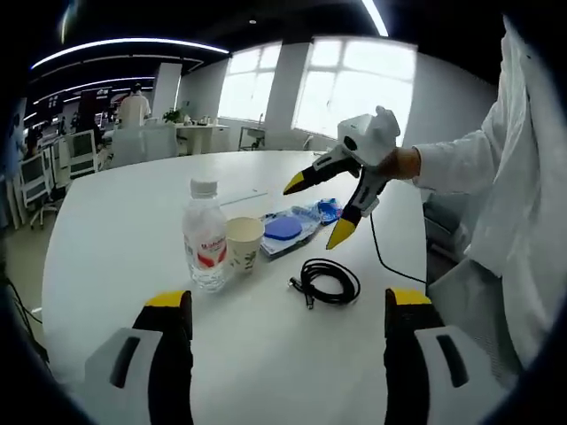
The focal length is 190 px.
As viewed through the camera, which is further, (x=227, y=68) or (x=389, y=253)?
(x=227, y=68)

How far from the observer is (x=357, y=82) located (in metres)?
2.072

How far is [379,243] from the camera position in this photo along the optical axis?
0.483 metres

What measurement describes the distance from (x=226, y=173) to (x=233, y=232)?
0.523m

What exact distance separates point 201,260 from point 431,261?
2.277 meters

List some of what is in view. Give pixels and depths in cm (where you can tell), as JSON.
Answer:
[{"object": "clear water bottle", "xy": [205, 237]}, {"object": "blue-and-white packet", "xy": [306, 219], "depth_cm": 50.0}, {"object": "paper cup", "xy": [243, 244], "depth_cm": 26.6}, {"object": "coiled black cable", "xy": [328, 281]}, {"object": "round white worktop", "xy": [115, 212]}]

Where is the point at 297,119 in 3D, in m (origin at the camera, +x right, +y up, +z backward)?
(0.143, 1.527, -2.848)

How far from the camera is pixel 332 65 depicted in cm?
219.0

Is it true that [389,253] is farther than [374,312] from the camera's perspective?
Yes

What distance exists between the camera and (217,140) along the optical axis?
10.450 feet

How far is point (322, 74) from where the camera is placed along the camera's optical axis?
2.348m

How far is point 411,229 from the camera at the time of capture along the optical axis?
0.619m

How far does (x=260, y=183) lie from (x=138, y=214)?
46.3cm

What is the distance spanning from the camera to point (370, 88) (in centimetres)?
198.4

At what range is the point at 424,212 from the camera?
1.572 m

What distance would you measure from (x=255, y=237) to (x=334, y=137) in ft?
8.611

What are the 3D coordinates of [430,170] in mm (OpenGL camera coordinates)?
(224, 64, -228)

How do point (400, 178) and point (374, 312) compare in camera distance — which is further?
point (374, 312)
